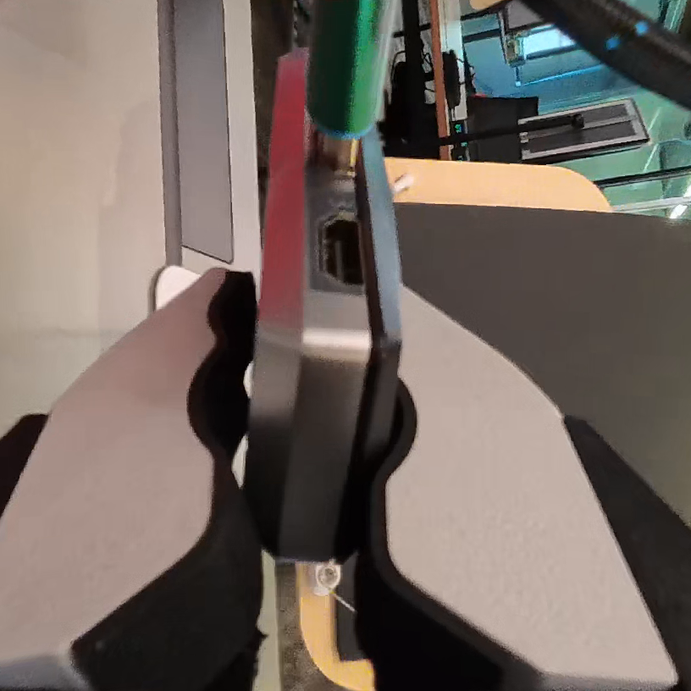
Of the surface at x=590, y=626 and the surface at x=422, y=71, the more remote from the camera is the surface at x=422, y=71.
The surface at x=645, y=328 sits 50.2 cm from the camera.
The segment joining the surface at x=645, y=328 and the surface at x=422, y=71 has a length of 227.2 cm.
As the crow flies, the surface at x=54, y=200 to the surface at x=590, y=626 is 39.2 cm.
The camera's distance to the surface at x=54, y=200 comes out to 38.9 cm.
